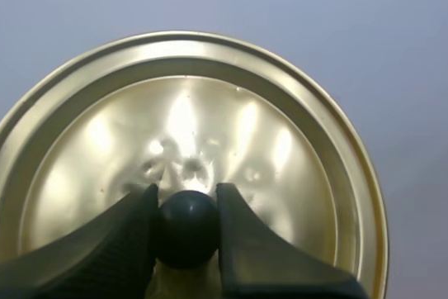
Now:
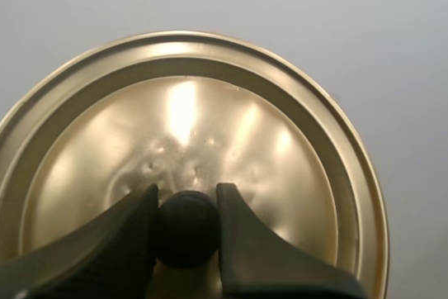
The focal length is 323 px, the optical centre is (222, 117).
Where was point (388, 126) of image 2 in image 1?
[411, 13]
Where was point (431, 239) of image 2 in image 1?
[442, 149]
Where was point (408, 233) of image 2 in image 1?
[418, 143]
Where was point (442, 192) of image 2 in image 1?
out of view
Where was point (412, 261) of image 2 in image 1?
[417, 174]
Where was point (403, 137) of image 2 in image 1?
[427, 28]
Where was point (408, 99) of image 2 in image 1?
out of view
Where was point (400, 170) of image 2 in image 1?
[419, 70]
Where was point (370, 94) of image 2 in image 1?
out of view
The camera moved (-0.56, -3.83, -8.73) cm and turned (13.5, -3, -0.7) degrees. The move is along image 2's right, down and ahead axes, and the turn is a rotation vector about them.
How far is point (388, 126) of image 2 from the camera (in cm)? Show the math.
In image 1: (411, 13)
Lens distortion: small
Without the rotation = (411, 13) rotated by (-13.5, 3, 0.7) degrees = (426, 93)
Parallax in x = 426 - 388 = 38 px
Pixels from centre = 426 - 222 = 204 px
Depth = (focal length * move right - pixels from centre * move ahead) / parallax = (323 * (-0.56) - 204 * (-8.73)) / 38 = (-180.88 - (-1780.92)) / 38 = 1600.04 / 38 = 42.1 cm
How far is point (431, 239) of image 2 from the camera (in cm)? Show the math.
In image 1: (442, 149)
Lens distortion: small
Without the rotation = (442, 149) rotated by (-13.5, 3, 0.7) degrees = (480, 235)
Parallax in x = 480 - 431 = 49 px
Pixels from centre = 480 - 222 = 258 px
Depth = (focal length * move right - pixels from centre * move ahead) / parallax = (323 * (-0.56) - 258 * (-8.73)) / 49 = (-180.88 - (-2252.34)) / 49 = 2071.46 / 49 = 42.3 cm
